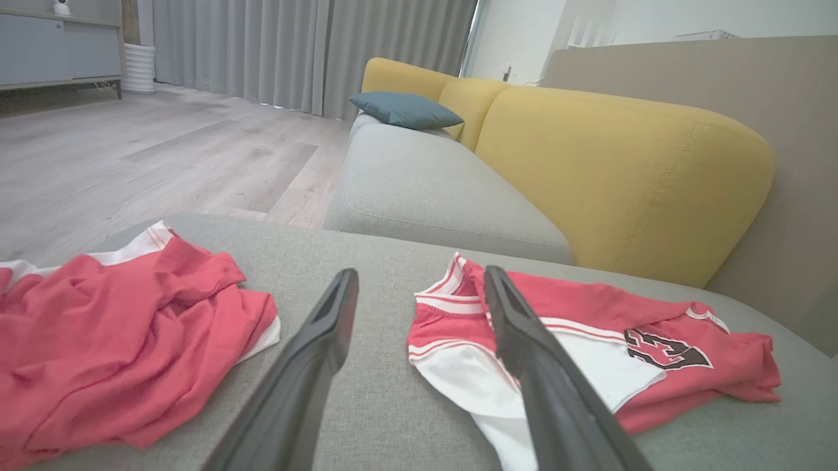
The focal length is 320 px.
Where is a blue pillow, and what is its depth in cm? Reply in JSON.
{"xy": [406, 110], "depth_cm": 160.1}
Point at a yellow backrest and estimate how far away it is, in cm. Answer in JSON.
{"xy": [622, 169], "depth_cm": 68.6}
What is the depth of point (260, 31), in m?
2.988
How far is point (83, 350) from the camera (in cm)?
17.4
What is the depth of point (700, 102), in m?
0.849
